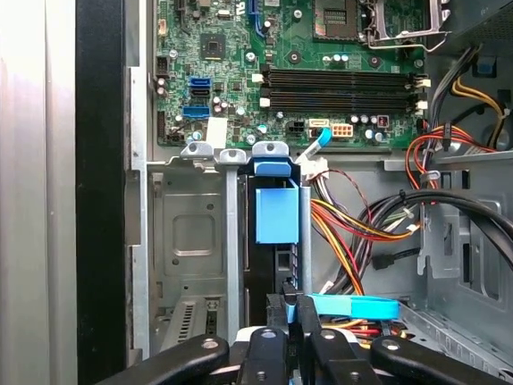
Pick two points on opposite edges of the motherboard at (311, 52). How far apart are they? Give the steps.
Actual span ≈ 24.0 cm
Endpoints: (156, 52), (424, 52)
Span in pixels = 424 − 156 = 268 px
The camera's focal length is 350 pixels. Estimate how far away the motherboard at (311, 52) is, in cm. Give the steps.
Distance from the camera = focal length × actual span ÷ span in pixels = 350 × 24.0 ÷ 268 = 31.3 cm
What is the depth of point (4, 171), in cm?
29.8
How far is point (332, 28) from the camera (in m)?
0.32
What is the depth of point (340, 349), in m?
0.10
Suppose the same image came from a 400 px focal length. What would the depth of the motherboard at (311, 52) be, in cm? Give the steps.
Distance from the camera = focal length × actual span ÷ span in pixels = 400 × 24.0 ÷ 268 = 35.8 cm
